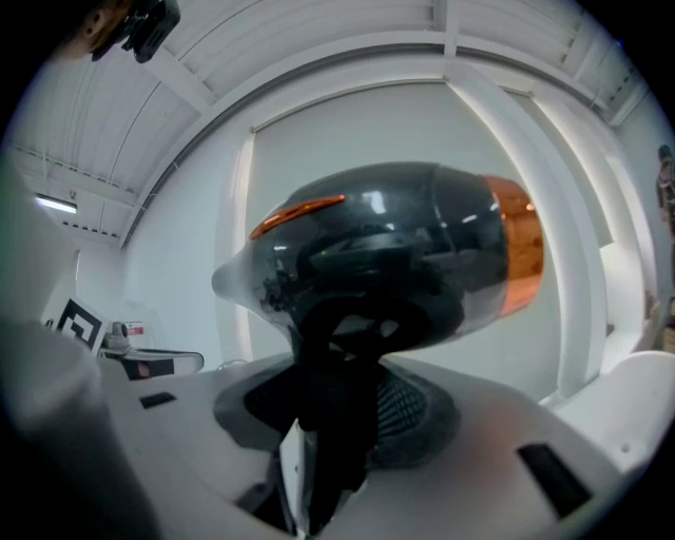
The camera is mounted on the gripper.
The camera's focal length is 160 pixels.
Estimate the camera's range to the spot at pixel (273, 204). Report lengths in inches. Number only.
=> 29.1
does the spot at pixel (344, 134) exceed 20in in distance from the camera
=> yes
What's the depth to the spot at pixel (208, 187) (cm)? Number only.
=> 69.9
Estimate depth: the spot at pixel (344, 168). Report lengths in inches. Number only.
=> 26.0
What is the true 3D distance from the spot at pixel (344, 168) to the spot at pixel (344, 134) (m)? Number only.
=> 0.253
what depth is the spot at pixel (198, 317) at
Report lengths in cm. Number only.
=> 58.7
